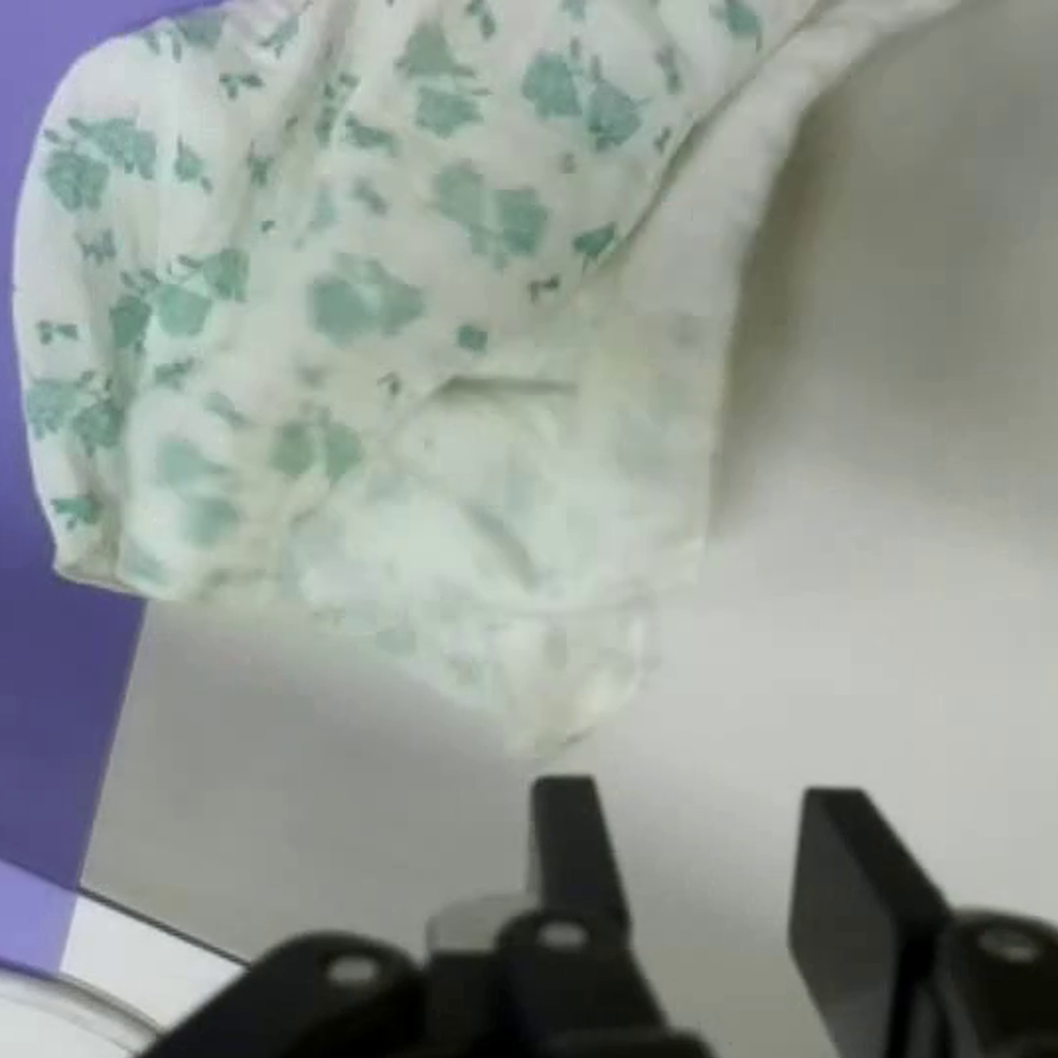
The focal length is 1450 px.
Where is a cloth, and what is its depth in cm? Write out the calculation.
Position in the image: (391, 210)
Edge pixels: (47, 118), (725, 369)
Apparent size = sqrt((725 - 47)**2 + (369 - 118)**2) = 723 px
Real size ~ 18.2 cm
Depth = focal length * real size / apparent size = 1450 * 18.2 / 723 = 36.5 cm
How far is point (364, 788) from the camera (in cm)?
42.6
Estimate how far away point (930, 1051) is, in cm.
13.4
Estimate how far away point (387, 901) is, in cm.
44.2
